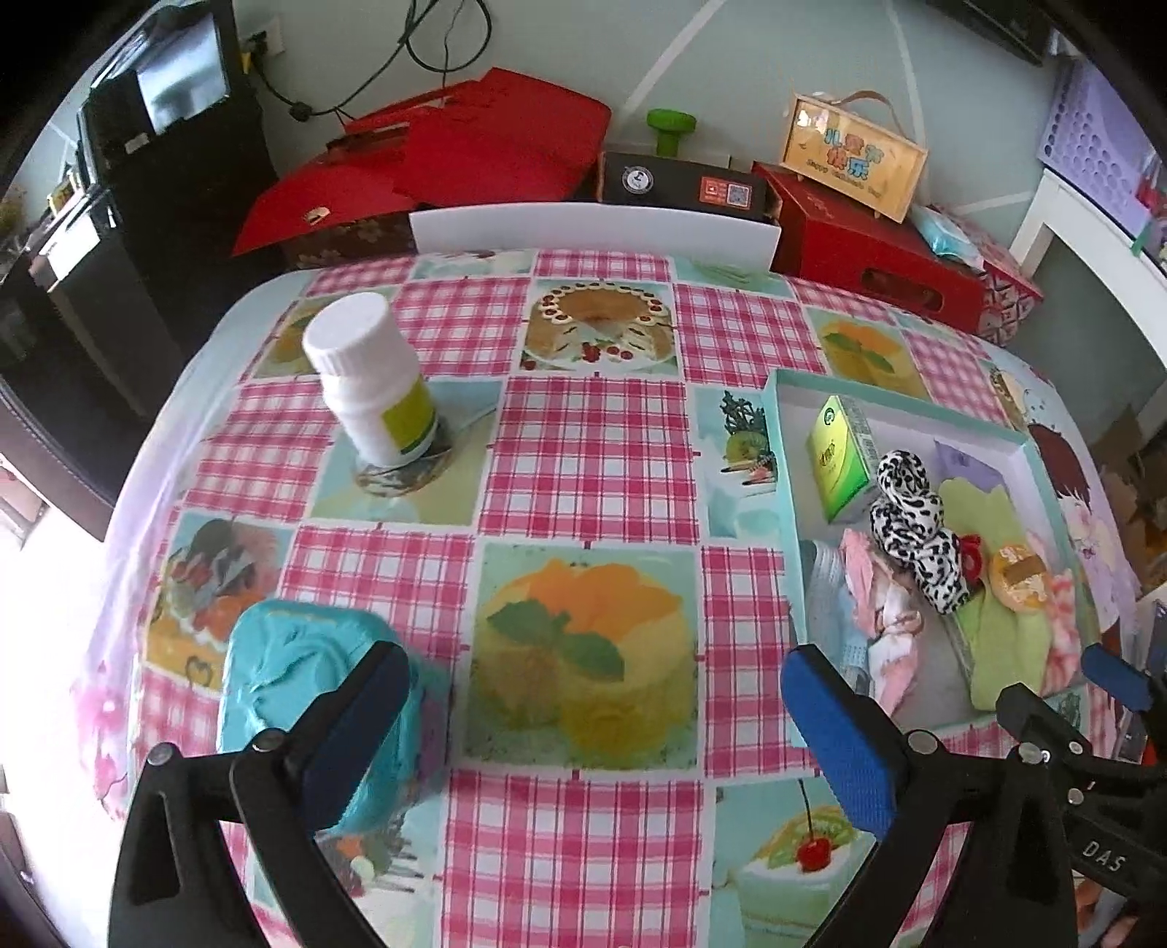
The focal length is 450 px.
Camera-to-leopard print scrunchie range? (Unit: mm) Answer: The depth is 174 mm.
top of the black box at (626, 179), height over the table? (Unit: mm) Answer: Its top is 74 mm up.
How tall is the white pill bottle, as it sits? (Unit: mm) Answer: It stands 97 mm high.
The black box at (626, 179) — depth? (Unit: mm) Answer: Roughly 347 mm from the viewpoint.
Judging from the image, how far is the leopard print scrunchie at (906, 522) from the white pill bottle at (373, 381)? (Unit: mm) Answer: approx 267 mm
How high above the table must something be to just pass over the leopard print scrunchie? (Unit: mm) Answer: It reaches 77 mm.
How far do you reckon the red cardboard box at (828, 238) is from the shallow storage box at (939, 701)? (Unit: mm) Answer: Around 483 mm, point to point.
